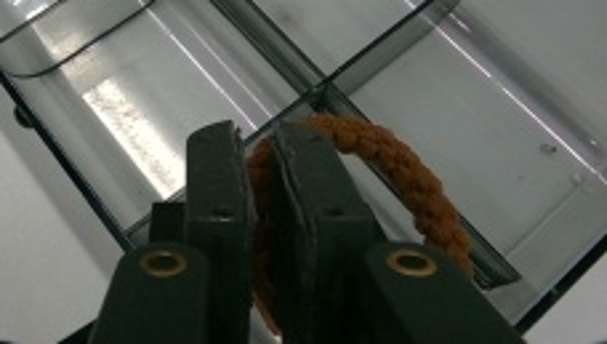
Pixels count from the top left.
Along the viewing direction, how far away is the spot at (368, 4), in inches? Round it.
7 inches.
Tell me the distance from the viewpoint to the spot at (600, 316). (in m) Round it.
0.16 meters.
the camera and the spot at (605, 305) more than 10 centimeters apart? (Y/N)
Y.
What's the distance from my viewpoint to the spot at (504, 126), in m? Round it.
0.17 meters.
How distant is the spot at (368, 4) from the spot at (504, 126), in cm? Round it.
5 centimeters.
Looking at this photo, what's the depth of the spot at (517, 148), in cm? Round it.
17 centimeters.
